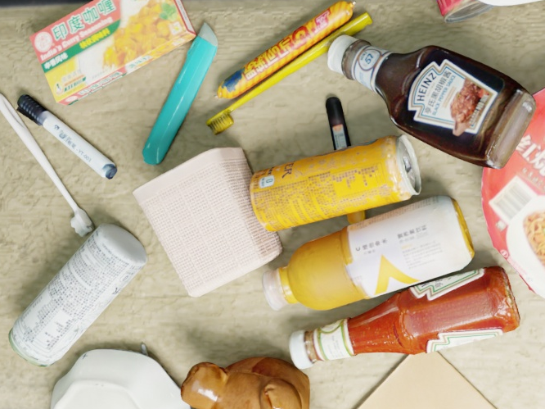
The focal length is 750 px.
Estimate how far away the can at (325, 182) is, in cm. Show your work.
Edge pixels: (250, 204), (418, 161)
True size ~ 15.4 cm
Apparent size = sqrt((418 - 250)**2 + (204 - 161)**2) = 173 px
Distance = focal length * true size / apparent size = 750 * 15.4 / 173 = 66.8 cm
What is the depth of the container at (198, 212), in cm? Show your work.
Edge pixels: (183, 163), (240, 277)
True size ~ 11.8 cm
Apparent size = sqrt((240 - 183)**2 + (277 - 163)**2) = 127 px
Distance = focal length * true size / apparent size = 750 * 11.8 / 127 = 69.7 cm
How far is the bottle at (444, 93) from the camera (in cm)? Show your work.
Edge pixels: (332, 42), (522, 137)
True size ~ 18.2 cm
Apparent size = sqrt((522 - 332)**2 + (137 - 42)**2) = 212 px
Distance = focal length * true size / apparent size = 750 * 18.2 / 212 = 64.4 cm
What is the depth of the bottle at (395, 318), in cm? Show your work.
Edge pixels: (289, 350), (514, 296)
True size ~ 20.7 cm
Apparent size = sqrt((514 - 289)**2 + (350 - 296)**2) = 231 px
Distance = focal length * true size / apparent size = 750 * 20.7 / 231 = 67.2 cm
